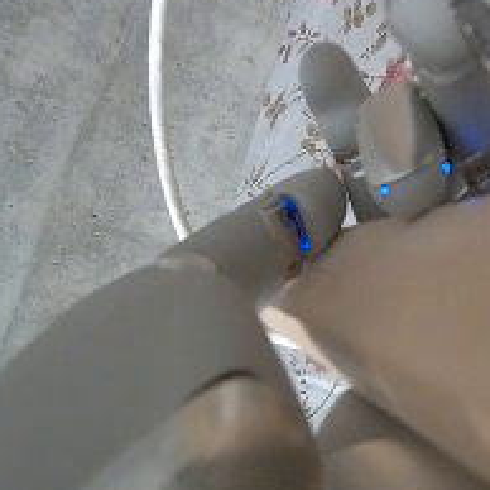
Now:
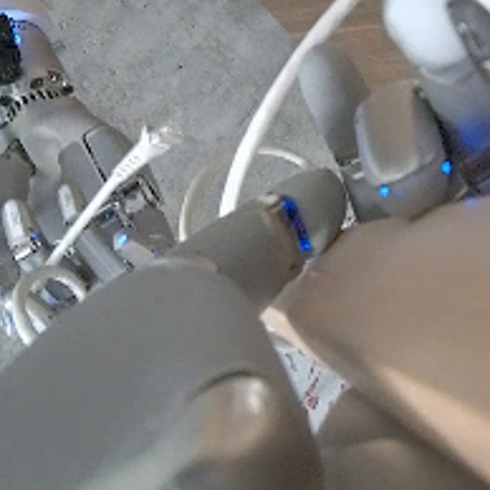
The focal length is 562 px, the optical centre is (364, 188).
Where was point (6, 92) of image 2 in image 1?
moved
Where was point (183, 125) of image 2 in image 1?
out of view
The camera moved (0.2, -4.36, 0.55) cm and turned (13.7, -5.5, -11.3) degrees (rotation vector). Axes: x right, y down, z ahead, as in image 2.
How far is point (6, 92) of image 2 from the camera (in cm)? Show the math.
In image 1: it moved, so can't triangulate
Depth by eye ≈ 38.0 cm
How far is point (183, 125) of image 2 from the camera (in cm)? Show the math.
In image 1: out of view, so can't triangulate
Depth by eye ≈ 83.8 cm
